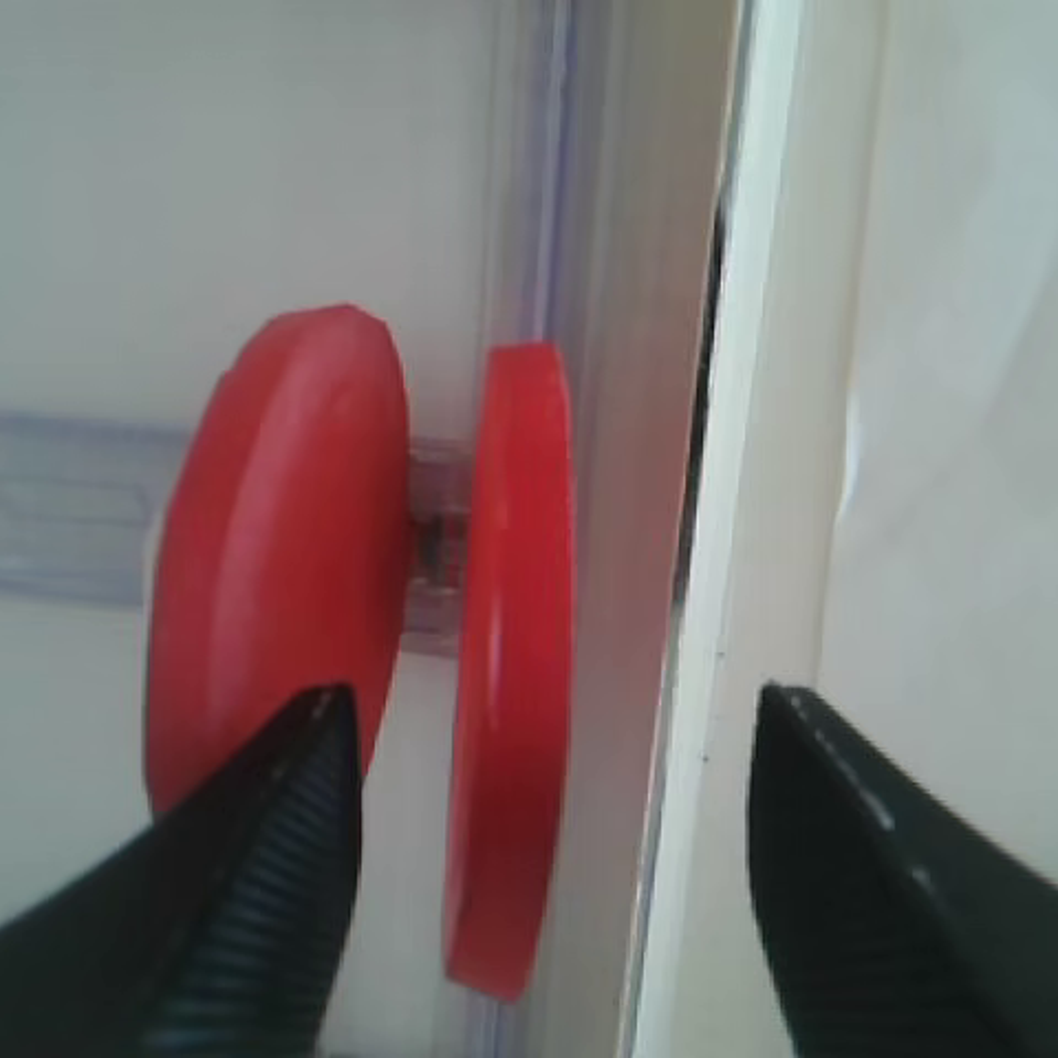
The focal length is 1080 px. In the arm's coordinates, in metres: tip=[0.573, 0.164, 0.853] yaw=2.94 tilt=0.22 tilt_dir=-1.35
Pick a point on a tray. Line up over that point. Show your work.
Tray: pixel (609, 552)
Spot straight below the gripper: (554, 730)
Gap right in the image: about 0.004 m
Gap up in the image: about 0.004 m
Image right, in the arm's axes = (cos(yaw), sin(yaw)) = (cos(2.94), sin(2.94)) = (-0.980, 0.200)
Image up, in the arm's axes = (-sin(yaw), cos(yaw)) = (-0.200, -0.980)
Move = gap right * image right + gap up * image up = 0.004 * (-0.980, 0.200) + 0.004 * (-0.200, -0.980) = (-0.005, -0.003) m
Target = tip + move = (0.573, 0.164) + (-0.005, -0.003) = (0.568, 0.161) m
Distance to move = sqrt((-0.005)^2 + (-0.003)^2) = 0.006 m
Already lined up (within 0.02 m)? 0.006 < 0.02, so yes
